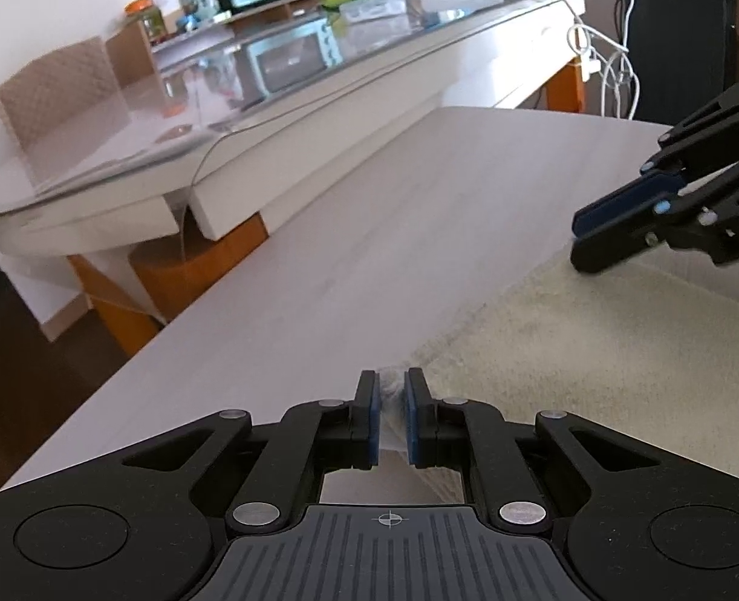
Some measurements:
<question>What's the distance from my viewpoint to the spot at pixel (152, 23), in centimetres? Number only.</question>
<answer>126</answer>
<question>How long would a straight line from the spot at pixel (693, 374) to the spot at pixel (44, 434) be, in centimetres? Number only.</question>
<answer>157</answer>
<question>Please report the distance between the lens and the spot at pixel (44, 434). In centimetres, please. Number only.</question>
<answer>112</answer>
